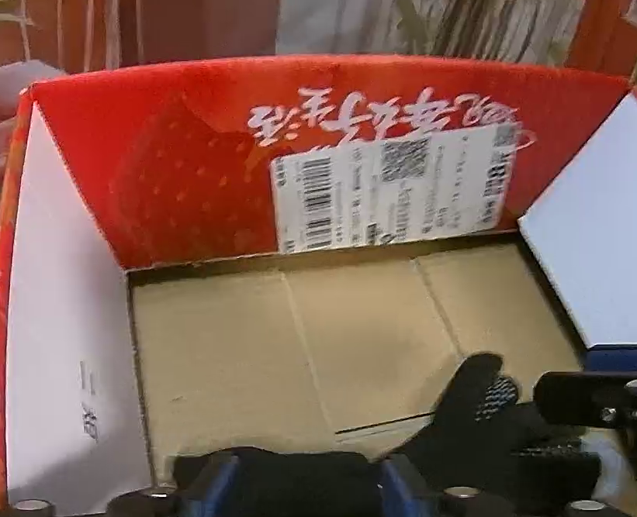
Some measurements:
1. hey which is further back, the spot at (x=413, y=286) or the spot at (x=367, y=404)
spot at (x=413, y=286)
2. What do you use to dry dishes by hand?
A tea towel
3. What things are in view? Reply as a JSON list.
["cardboard box", "white label with barcodes", "black glove", "gripper parts", "patterned fabric"]
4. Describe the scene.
The camera looks into an open cardboard box with a red printed flap, white side flaps and a plain brown bottom. A white label with barcodes is stuck on the red flap, and a black glove with grey grip dots is at the lower right. Dark gripper parts show along the bottom edge, and patterned fabric is in the background.
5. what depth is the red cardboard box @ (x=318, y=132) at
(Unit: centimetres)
24.7
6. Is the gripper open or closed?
The gripper looks open, with its dark fingertips apart at the bottom of the view.
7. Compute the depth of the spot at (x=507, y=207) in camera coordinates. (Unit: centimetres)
31.4
